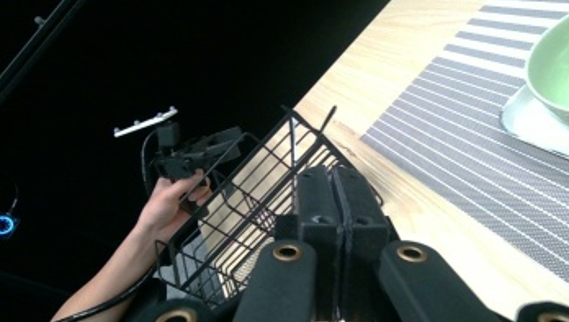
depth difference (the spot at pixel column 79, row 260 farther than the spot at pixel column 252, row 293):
45 in
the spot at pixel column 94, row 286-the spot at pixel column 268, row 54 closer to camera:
the spot at pixel column 94, row 286
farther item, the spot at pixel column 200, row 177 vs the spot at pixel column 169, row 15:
the spot at pixel column 169, row 15
